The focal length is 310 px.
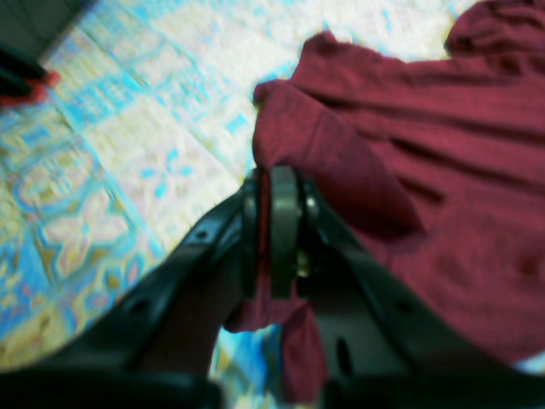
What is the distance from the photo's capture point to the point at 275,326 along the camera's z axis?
20.8cm

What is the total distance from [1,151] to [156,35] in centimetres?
26.6

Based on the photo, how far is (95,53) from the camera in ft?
1.554

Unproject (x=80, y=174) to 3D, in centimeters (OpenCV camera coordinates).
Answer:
(-20.1, -3.2, 32.7)

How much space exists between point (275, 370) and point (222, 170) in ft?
0.598

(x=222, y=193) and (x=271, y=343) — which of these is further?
(x=222, y=193)

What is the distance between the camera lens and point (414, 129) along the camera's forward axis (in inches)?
10.37

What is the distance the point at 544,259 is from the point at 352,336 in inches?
7.71

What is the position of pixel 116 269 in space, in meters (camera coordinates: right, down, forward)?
(-0.129, 0.054, 0.256)

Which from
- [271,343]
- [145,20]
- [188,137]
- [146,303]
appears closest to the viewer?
[146,303]

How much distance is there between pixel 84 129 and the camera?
0.369 meters

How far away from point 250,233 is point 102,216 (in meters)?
0.251

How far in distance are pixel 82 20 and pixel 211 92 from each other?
374mm

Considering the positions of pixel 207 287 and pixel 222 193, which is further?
pixel 222 193

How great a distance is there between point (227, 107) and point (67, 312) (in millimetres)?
250

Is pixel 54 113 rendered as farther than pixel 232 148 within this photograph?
Yes

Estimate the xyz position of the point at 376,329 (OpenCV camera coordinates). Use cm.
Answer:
(2.1, 2.5, 6.1)

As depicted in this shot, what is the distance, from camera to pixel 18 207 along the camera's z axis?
1.027 ft

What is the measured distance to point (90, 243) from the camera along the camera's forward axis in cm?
27.5

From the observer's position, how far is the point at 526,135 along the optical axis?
246 mm

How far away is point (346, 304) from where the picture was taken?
0.075 m

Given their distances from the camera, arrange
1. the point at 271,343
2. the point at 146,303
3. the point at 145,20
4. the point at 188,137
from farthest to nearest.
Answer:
the point at 145,20, the point at 188,137, the point at 271,343, the point at 146,303

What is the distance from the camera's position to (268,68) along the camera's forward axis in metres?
0.387
